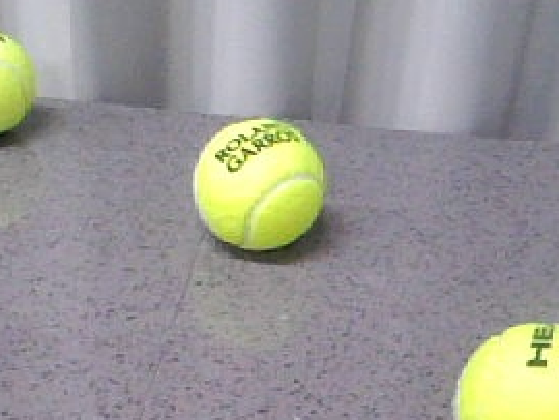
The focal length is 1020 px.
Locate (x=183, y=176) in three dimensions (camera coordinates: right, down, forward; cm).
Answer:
(-5.7, -2.0, 60.3)

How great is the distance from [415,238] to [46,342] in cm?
21.0

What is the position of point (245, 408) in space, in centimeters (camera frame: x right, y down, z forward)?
(-1.4, 8.3, 42.2)

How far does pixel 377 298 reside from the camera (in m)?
0.502

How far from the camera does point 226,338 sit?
464 millimetres

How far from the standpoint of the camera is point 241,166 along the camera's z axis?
500 millimetres

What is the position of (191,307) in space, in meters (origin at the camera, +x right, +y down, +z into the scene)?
(-0.042, 0.047, 0.485)

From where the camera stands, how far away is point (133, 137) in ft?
2.113

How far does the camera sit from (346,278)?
1.695 feet

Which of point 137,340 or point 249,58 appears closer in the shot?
point 137,340

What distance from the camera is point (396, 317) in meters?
0.488

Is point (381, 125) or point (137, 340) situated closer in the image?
point (137, 340)

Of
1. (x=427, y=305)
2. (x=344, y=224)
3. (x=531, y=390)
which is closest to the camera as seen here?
(x=531, y=390)

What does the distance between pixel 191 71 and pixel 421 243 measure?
0.767 ft

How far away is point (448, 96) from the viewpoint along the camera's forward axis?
682mm

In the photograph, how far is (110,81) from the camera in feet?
2.303

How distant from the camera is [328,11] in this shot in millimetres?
678

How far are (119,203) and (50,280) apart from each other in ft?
0.276

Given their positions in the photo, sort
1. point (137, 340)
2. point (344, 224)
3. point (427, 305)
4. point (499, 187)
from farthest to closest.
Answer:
1. point (499, 187)
2. point (344, 224)
3. point (427, 305)
4. point (137, 340)

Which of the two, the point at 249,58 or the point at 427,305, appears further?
the point at 249,58

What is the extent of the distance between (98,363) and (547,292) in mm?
227

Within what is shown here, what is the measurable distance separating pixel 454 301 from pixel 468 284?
1.9 centimetres

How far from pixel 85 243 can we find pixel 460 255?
0.646 feet
